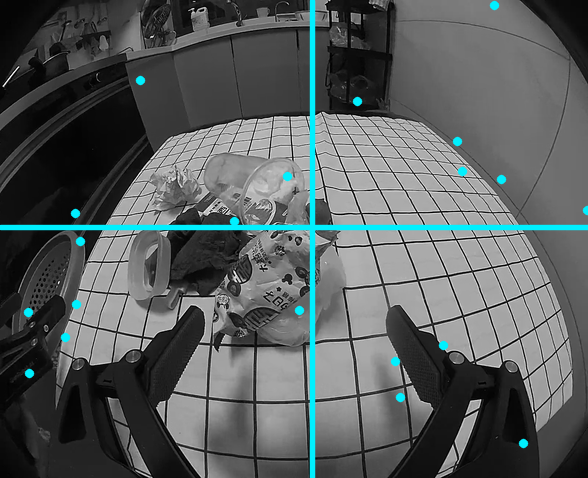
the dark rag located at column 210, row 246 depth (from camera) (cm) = 20
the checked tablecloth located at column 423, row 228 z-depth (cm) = 24
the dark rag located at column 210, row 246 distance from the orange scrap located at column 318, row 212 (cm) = 11
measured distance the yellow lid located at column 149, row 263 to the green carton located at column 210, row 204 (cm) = 10
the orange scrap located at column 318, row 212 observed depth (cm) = 22
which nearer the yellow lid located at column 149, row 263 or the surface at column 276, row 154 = yellow lid located at column 149, row 263
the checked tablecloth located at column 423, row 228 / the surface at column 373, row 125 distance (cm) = 33
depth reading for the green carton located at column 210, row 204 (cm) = 24
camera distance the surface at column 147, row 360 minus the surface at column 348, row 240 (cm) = -17
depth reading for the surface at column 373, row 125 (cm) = 43
